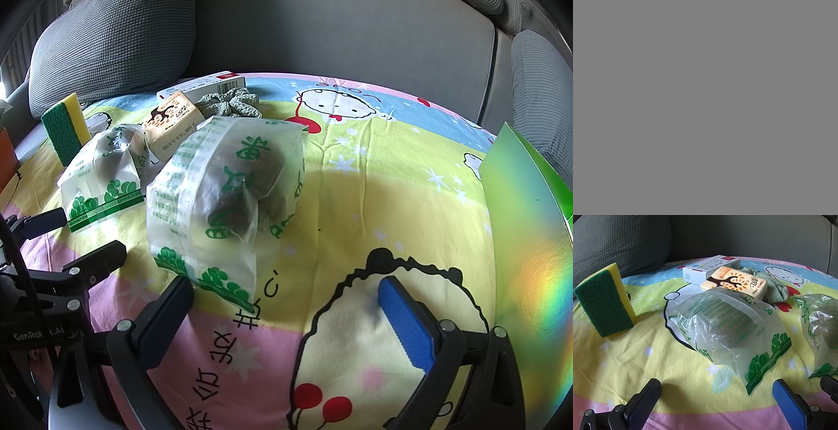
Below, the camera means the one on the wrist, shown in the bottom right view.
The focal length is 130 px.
Distance between the cartoon-print cloth at [697, 409] and the green cloth at [774, 285] please
(Unit: millimetres) No need to be exact. Just the number.
=> 166
Distance between the white box at [710, 267] and the tissue pack at [736, 281] please
(Unit: millimetres) No need to be exact. Just the number.
=> 66
Distance between the spot at [662, 393] and the spot at [724, 317] please
(Unit: millimetres) No need to be exact. Just the number.
=> 78
Distance between the spot at [827, 372] and the spot at [759, 286] please
(Unit: millimetres) No need to be exact. Just the number.
=> 118
Distance between the spot at [707, 329] and the spot at [655, 266] please
(Unit: millimetres) No need to be exact. Just the number.
=> 317
How far away does the spot at [707, 329] sit from the point where this was shot in millimetres? No need to be exact. Just the number.
=> 79
Can you tell how much farther the camera is from the white box at [710, 267] than from the spot at [743, 403] in millimetres? No need to be exact. Just the number.
=> 117
Is the green cloth at [774, 285] more distant from the camera than 400 mm?
=> nope
